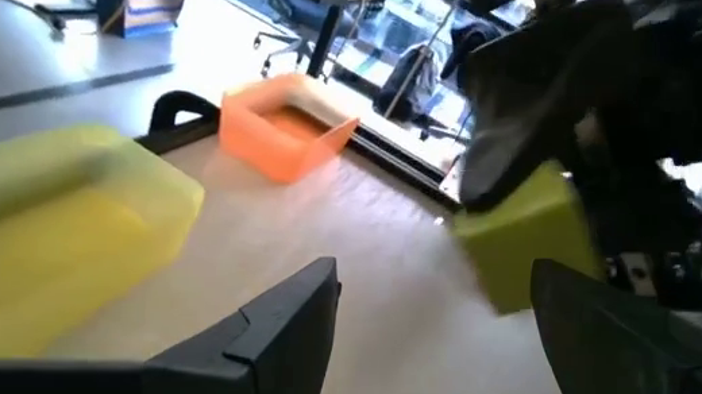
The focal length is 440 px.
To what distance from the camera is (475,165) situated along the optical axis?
0.131 metres

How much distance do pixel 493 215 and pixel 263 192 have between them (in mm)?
419

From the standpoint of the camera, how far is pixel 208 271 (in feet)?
1.296

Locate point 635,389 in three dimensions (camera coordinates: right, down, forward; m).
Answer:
(0.043, 0.029, 0.062)

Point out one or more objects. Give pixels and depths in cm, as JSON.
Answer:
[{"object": "cube", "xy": [521, 240], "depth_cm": 11.2}]

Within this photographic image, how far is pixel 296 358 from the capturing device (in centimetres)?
7.6

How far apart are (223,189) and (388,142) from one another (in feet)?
0.994

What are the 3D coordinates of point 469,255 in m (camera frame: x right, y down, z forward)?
(0.033, 0.016, 0.118)

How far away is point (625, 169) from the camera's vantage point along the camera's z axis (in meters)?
0.172

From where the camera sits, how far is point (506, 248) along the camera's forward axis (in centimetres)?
11.4

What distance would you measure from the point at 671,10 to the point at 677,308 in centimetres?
12.5

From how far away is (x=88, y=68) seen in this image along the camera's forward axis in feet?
7.177

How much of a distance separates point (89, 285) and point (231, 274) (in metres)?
0.122

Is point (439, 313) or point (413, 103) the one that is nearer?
point (439, 313)

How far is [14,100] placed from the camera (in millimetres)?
1816

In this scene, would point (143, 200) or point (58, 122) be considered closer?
point (143, 200)

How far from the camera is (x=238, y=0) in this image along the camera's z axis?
326.6 cm

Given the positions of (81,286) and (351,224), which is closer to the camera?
(81,286)
